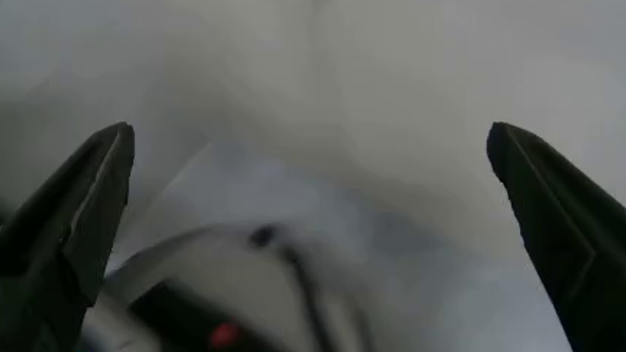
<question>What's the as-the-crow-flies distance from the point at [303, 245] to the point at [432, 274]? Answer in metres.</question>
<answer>Measured point to point, the point at [303, 245] and the point at [432, 274] are 0.222 m apart.</answer>
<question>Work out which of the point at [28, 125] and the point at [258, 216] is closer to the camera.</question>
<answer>From the camera's viewpoint, the closer of the point at [28, 125] and the point at [258, 216] is the point at [28, 125].</answer>
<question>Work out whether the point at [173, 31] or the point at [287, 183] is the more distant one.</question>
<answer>Ranking the point at [173, 31] and the point at [287, 183] by depth, the farther comes out as the point at [287, 183].</answer>
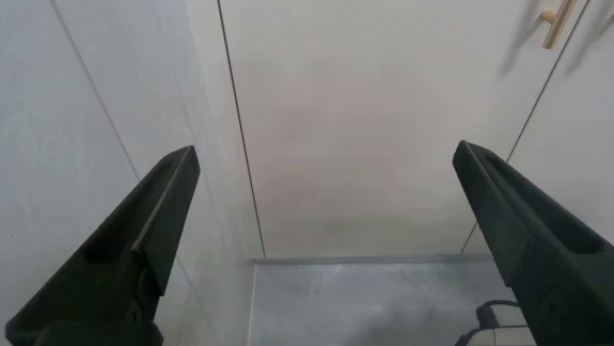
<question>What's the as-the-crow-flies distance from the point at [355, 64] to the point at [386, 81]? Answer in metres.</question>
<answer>Measured point to point, the point at [355, 64] and the point at [386, 81] are 0.048 m apart.</answer>
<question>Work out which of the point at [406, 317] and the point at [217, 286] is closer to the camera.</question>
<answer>From the camera's viewpoint, the closer of the point at [406, 317] and the point at [217, 286] is the point at [217, 286].</answer>
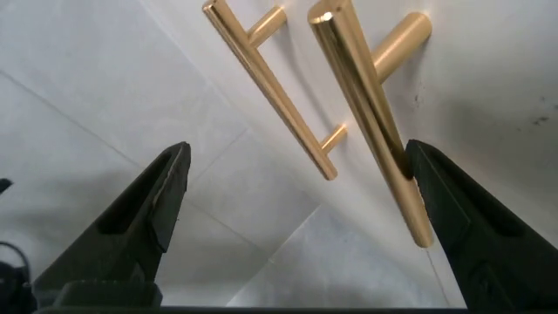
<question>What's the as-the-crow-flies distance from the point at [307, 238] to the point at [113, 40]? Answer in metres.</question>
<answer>Measured point to point, the point at [307, 238] and the point at [113, 40] are 0.650 m apart.</answer>
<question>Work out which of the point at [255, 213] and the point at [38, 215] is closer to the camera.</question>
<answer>From the camera's viewpoint, the closer of the point at [255, 213] and the point at [38, 215] is the point at [38, 215].</answer>
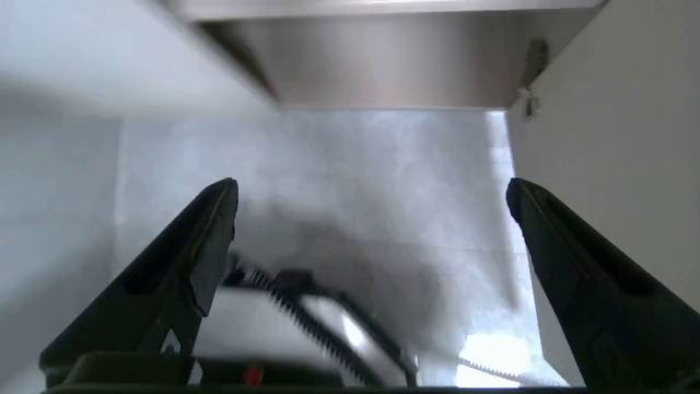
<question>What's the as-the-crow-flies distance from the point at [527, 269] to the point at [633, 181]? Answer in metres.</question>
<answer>Measured point to point, the point at [527, 269] and the point at [633, 181] are 0.412 m apart.</answer>
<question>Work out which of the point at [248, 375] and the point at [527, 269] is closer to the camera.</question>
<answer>From the camera's viewpoint, the closer of the point at [248, 375] and the point at [527, 269] is the point at [248, 375].</answer>
